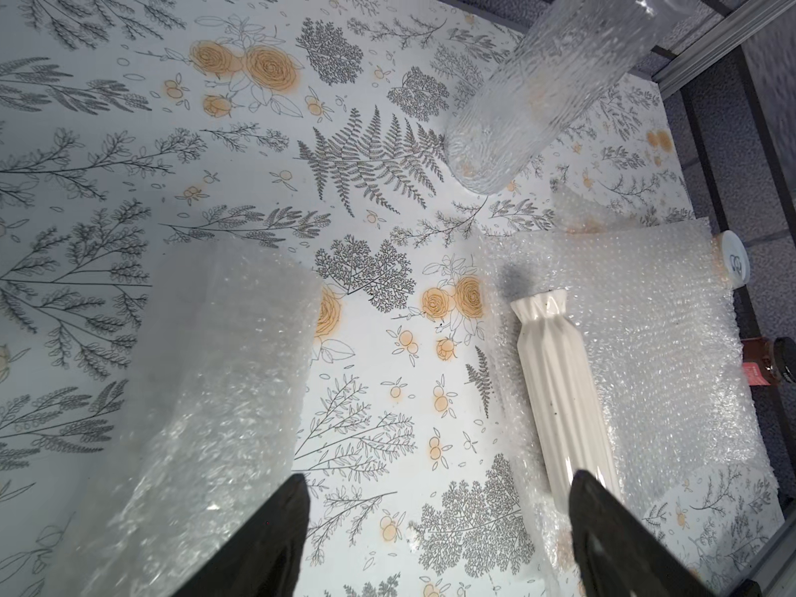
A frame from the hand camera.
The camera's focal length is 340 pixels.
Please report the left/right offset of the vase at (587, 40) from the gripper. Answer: Right by 9.7 cm
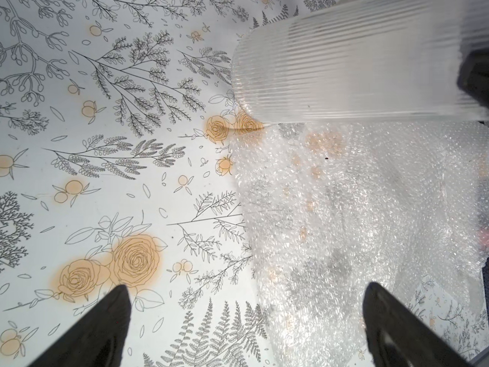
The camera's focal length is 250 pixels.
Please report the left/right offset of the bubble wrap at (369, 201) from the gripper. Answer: Right by 19.7 cm
